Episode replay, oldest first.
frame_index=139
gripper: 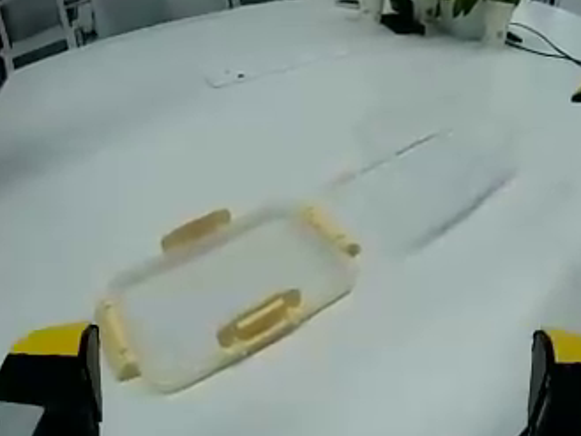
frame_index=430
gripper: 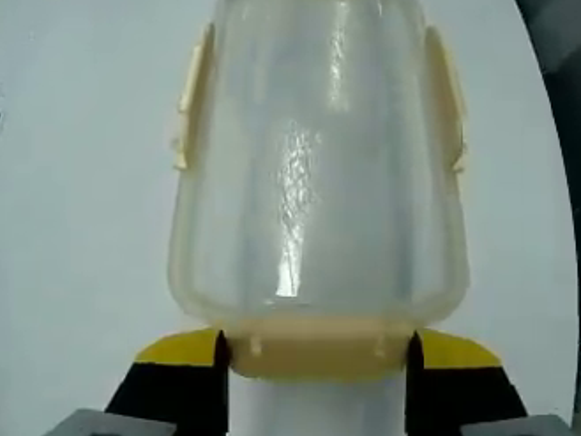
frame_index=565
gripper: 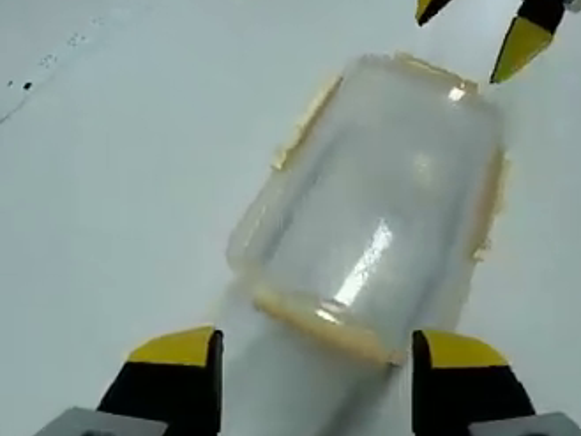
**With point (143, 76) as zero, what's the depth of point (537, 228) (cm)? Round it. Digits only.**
-7

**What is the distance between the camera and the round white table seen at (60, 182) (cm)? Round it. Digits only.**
26

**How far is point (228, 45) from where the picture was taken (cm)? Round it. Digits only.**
34

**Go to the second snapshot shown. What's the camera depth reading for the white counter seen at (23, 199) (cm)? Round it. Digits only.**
30

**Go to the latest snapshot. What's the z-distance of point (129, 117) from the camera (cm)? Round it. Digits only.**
29

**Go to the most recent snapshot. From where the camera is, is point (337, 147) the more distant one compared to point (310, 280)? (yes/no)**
yes

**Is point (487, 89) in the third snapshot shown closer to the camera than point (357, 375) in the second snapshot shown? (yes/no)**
no

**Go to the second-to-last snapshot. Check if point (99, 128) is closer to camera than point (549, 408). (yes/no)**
no

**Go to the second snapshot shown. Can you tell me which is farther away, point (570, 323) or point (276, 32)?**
point (570, 323)

